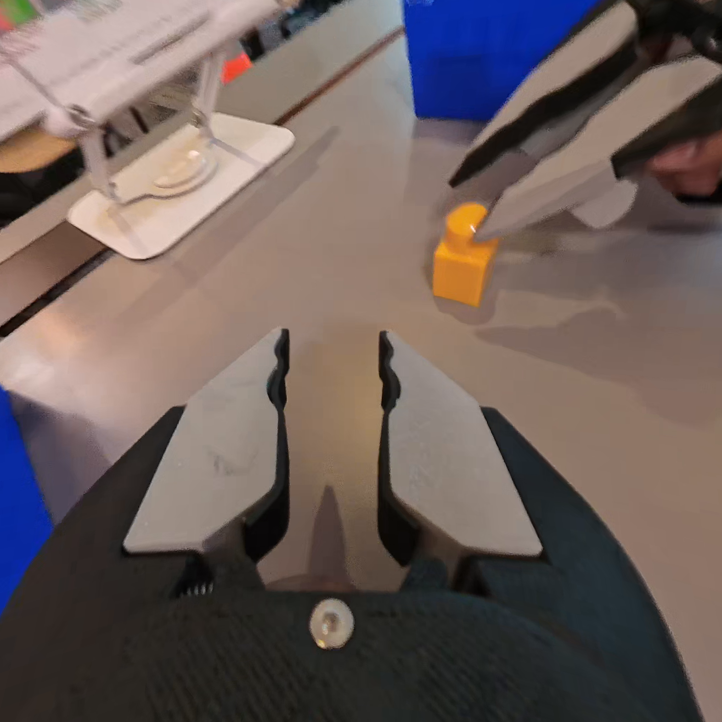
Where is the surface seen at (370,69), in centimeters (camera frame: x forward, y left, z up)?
(46.8, -0.9, 36.3)

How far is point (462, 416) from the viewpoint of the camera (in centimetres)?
9.2

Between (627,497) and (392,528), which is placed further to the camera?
(627,497)

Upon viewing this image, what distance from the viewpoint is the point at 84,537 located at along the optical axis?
6.0 cm

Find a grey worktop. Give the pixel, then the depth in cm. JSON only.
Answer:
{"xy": [228, 306], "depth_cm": 28.5}

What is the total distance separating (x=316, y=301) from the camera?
277mm

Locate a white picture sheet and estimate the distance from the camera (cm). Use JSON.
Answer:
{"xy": [62, 20], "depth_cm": 20.8}

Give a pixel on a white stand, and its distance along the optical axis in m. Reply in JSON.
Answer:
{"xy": [181, 182], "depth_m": 0.372}

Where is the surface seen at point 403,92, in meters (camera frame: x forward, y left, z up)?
(0.427, -0.046, 0.303)

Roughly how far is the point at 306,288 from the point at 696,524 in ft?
0.84

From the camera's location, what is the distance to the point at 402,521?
0.07 meters

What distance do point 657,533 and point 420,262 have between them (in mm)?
207

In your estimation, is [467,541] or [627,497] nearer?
[467,541]

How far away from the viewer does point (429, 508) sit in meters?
0.07

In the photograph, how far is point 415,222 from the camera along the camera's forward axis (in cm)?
30.9

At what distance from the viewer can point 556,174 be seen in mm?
179

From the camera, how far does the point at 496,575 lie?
60 mm

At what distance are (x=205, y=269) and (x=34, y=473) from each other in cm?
19.3

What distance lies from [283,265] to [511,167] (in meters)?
0.21

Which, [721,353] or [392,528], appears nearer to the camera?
[392,528]
